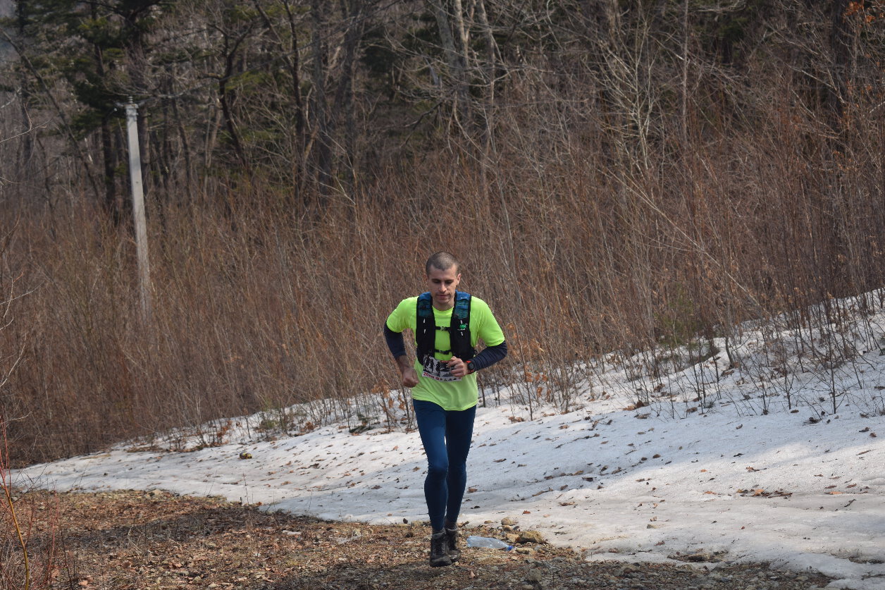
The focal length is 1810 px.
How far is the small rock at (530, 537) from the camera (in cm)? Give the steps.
Endpoints: (515, 540), (545, 539)
Physical span ~ 19.2 cm
Span in the image = sqrt((545 - 515)**2 + (540 - 539)**2) = 30 px
Distance = focal length * physical span / span in the image = 1810 * 19.2 / 30 = 1158.4 cm
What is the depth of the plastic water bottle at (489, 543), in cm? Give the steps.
Endpoints: (466, 543), (513, 547)
Physical span ~ 30.7 cm
Span in the image = sqrt((513 - 466)**2 + (547 - 543)**2) = 47 px
Distance = focal length * physical span / span in the image = 1810 * 30.7 / 47 = 1182.3 cm
